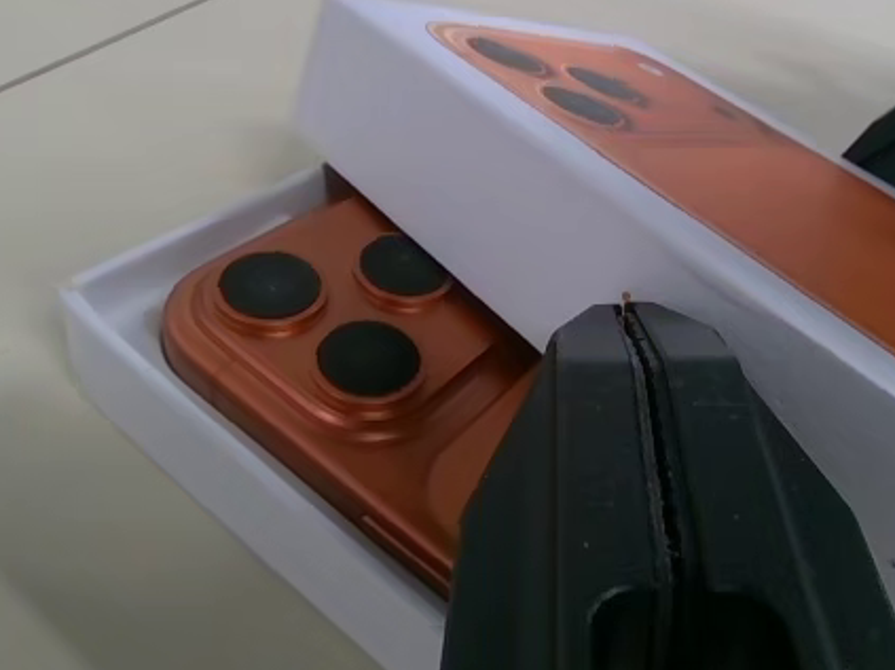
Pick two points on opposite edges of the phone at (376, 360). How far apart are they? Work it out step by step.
Real size ~ 3.6 cm
Opposite edges: (288, 467), (448, 275)
Size in the image = sqrt((448 - 288)**2 + (467 - 275)**2) = 250 px
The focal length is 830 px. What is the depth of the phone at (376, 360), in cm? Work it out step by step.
Distance from the camera = focal length * real size / size in the image = 830 * 3.6 / 250 = 12.0 cm
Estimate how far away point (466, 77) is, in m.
0.118
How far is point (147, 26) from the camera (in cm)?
23.1
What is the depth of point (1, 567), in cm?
10.9
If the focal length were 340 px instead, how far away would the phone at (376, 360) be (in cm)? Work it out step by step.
Distance from the camera = focal length * real size / size in the image = 340 * 3.6 / 250 = 4.9 cm
